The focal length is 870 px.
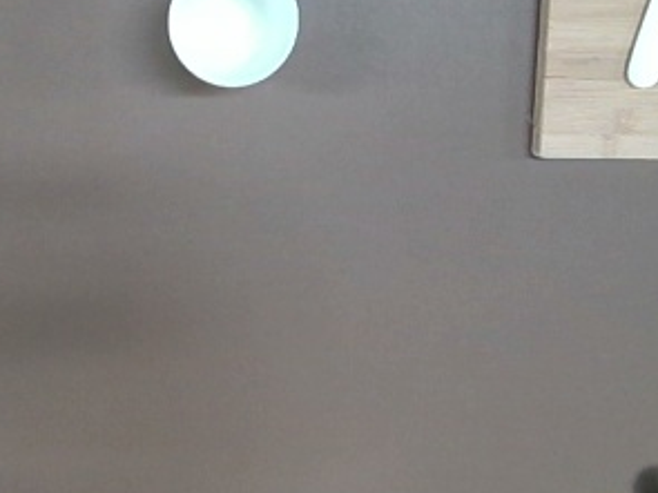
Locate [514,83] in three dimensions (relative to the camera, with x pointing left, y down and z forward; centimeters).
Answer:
(-12.6, -11.3, 61.3)

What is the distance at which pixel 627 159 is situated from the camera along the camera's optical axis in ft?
2.082

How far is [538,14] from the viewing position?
605mm

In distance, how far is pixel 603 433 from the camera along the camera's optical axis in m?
0.679

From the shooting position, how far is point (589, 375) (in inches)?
26.29

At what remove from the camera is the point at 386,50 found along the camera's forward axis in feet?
1.957

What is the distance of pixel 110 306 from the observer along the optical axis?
0.607 metres

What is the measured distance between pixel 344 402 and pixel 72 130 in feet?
0.914

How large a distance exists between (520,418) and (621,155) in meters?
0.205

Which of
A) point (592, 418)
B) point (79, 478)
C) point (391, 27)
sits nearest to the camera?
point (391, 27)

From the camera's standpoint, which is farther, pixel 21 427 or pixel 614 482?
pixel 614 482

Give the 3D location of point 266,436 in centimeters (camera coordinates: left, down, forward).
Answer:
(4.8, 14.0, 64.4)

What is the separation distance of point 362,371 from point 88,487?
222 mm

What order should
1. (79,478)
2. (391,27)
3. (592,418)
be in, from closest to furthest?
(391,27)
(79,478)
(592,418)

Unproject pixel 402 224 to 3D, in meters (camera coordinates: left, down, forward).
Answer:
(-0.050, -0.016, 0.624)

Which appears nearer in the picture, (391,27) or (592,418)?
(391,27)

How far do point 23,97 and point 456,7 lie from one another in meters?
0.302

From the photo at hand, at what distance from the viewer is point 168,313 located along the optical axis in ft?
2.015

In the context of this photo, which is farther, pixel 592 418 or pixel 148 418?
pixel 592 418

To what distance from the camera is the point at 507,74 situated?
61.1 centimetres

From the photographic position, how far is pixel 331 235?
61.8 cm

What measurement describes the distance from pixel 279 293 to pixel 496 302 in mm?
157

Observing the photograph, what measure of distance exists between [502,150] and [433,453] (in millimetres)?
230
